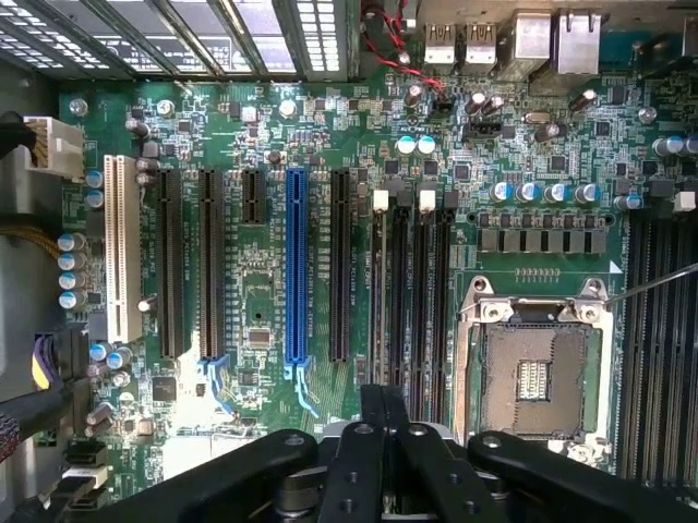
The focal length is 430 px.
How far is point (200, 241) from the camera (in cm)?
20.2
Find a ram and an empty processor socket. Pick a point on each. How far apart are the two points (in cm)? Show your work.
Ram: at (378, 316), depth ≈ 20.8 cm
Empty processor socket: at (537, 376), depth ≈ 20.9 cm
Difference across the image ≈ 8.3 cm
Depth difference = 20.9 - 20.8 = 0.1 cm
Straight-line distance = √(difference across the image² + depth difference²) = √(8.3² + 0.1²) = 8.3 cm
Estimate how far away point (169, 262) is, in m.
0.200
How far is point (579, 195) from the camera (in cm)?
20.2
